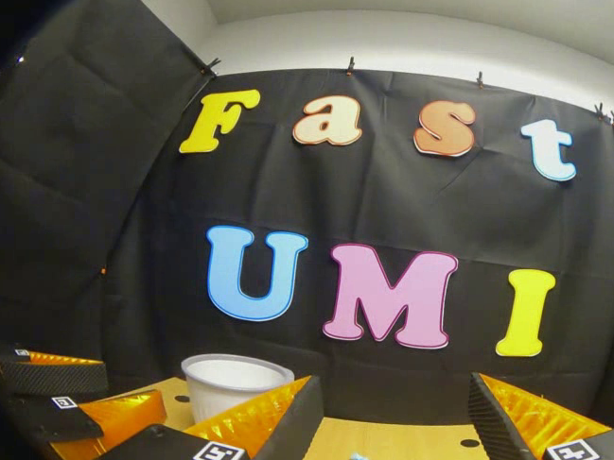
### Find the depth of point (491, 246).
74.5 cm

### Which is more close to camera, point (429, 458) or point (340, 323)?
point (429, 458)

### From point (607, 296), how far is point (485, 154)?
68.7 cm

### How far does point (607, 296) lie from the point of view of this shot?
57.3 cm

